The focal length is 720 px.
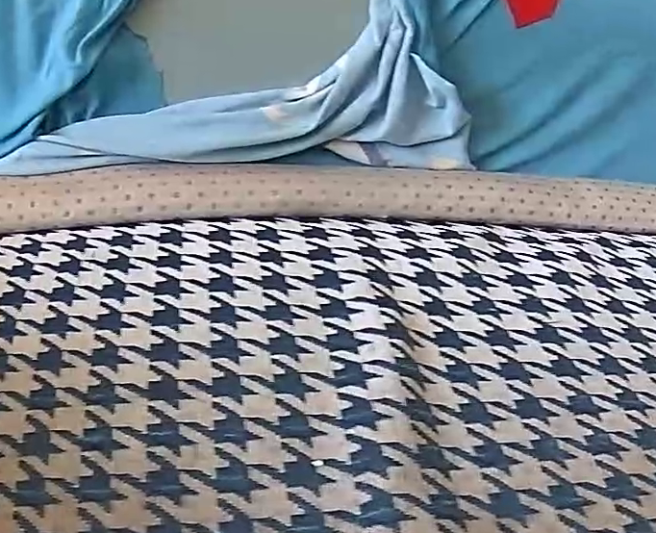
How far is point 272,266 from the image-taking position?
344 mm

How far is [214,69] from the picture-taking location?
396 millimetres

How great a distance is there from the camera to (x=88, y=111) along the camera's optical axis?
384 mm

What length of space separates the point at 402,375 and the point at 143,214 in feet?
0.561

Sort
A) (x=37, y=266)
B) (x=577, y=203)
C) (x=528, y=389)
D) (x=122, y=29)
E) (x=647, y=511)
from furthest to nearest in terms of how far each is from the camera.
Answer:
1. (x=577, y=203)
2. (x=122, y=29)
3. (x=37, y=266)
4. (x=528, y=389)
5. (x=647, y=511)

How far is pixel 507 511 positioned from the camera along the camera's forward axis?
240mm

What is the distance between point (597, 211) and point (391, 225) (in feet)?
0.446

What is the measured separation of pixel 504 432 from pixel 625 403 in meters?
0.063

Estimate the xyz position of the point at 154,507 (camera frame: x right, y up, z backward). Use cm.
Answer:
(-6.0, -7.9, -22.9)

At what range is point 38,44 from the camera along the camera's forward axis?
14.47 inches

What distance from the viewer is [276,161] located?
0.401m

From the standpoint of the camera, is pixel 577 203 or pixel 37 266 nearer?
pixel 37 266

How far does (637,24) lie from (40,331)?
403 mm

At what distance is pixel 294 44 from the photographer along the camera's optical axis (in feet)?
1.311

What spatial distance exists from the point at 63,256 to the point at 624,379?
275 mm

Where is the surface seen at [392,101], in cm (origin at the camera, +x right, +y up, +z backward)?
(3.5, 9.4, -39.8)

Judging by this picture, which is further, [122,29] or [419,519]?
[122,29]

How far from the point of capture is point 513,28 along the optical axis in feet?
1.370

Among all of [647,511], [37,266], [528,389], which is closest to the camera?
[647,511]

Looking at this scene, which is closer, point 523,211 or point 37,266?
point 37,266

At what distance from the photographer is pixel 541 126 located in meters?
0.437

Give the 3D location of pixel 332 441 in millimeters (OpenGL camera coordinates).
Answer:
(1, -64, -259)

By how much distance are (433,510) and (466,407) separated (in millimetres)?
57
